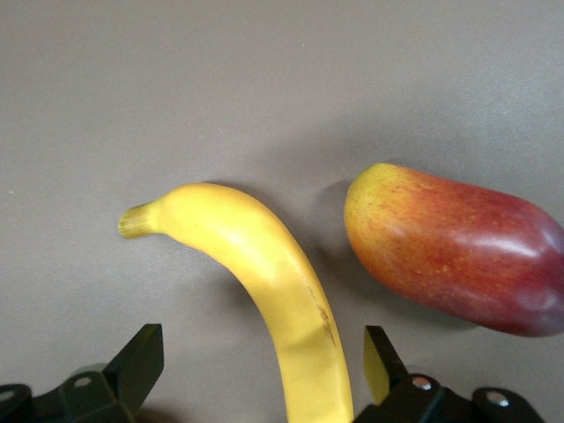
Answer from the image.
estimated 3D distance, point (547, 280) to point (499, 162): 3.1 in
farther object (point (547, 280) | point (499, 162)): point (499, 162)
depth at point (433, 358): 8.0 in
